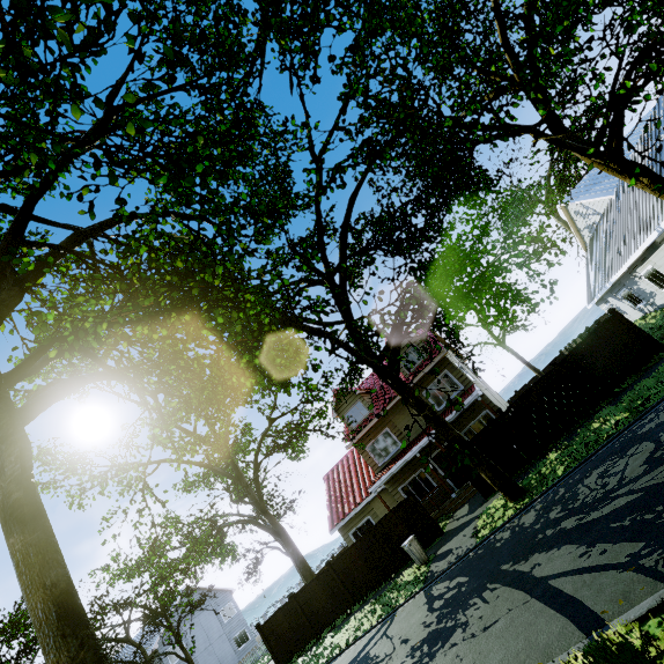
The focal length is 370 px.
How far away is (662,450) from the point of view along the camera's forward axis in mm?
6985

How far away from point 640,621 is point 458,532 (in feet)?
35.8

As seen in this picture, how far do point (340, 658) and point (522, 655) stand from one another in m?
9.69

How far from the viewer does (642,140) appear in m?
16.0

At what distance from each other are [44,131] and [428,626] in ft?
37.9

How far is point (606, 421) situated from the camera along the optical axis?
11.1 meters

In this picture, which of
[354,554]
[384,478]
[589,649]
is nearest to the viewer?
[589,649]

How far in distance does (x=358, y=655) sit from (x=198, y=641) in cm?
3715

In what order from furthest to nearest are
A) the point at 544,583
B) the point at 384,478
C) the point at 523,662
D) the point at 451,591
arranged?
1. the point at 384,478
2. the point at 451,591
3. the point at 544,583
4. the point at 523,662

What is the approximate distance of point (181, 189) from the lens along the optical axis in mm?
6585

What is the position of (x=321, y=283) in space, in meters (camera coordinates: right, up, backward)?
(-0.48, 2.12, -16.36)

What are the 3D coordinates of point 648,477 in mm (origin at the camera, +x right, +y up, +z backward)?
(5641, -2586, -6511)

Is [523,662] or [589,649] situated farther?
[523,662]

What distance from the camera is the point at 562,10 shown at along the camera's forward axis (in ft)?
25.1

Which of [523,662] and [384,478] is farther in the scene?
[384,478]

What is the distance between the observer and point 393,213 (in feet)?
52.5

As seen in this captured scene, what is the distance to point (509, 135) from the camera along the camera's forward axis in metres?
14.4

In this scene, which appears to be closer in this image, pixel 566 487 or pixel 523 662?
pixel 523 662

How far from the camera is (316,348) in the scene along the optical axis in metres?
10.5

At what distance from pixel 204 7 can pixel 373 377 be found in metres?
21.3

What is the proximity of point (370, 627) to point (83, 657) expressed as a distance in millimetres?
9843

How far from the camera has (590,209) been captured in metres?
24.4

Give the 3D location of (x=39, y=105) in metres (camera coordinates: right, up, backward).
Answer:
(-5.68, 4.40, -7.32)
